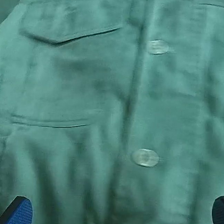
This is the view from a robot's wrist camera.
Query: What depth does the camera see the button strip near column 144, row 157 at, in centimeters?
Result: 16.2 cm.
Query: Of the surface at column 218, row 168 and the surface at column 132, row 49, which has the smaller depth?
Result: I'd say the surface at column 218, row 168.
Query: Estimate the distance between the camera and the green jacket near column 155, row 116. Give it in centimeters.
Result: It's 17.6 cm away.
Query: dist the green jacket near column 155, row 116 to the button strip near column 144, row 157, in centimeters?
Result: Approximately 3.7 cm.
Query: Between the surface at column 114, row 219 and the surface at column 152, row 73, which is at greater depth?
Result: The surface at column 152, row 73 is further.
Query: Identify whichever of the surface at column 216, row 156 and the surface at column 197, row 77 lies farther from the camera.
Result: I'd go with the surface at column 197, row 77.
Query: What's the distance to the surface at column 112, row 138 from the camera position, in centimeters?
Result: Around 17.3 cm.
